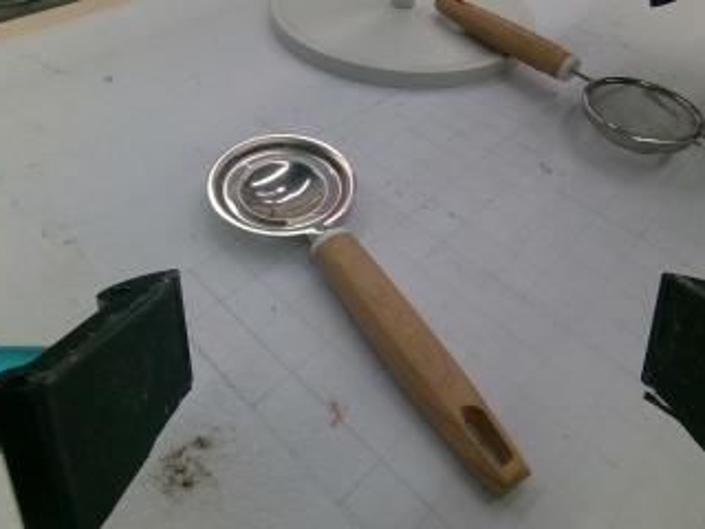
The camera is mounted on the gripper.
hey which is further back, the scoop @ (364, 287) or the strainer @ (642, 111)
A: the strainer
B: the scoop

A

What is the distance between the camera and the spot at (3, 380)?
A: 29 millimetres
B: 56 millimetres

B

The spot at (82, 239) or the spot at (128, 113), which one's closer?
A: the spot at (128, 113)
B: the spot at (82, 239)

B

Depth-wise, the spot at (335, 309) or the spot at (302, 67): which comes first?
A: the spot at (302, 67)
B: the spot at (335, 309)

B

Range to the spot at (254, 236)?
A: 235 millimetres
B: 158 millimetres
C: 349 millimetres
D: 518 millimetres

A

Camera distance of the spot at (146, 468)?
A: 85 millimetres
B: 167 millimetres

B

